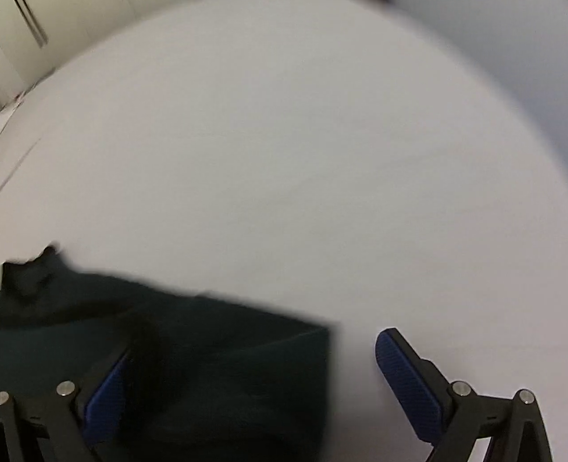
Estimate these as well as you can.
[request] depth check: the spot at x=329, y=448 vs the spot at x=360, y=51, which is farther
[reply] The spot at x=360, y=51
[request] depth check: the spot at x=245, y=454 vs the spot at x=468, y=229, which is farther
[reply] The spot at x=468, y=229
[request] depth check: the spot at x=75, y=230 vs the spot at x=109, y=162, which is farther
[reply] The spot at x=109, y=162
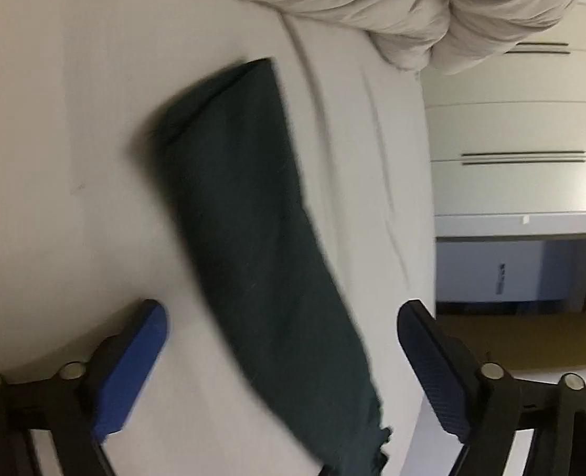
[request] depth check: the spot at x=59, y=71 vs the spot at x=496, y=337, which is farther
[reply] The spot at x=496, y=337
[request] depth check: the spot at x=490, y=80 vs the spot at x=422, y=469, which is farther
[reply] The spot at x=490, y=80
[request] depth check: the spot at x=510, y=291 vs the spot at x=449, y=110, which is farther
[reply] The spot at x=510, y=291
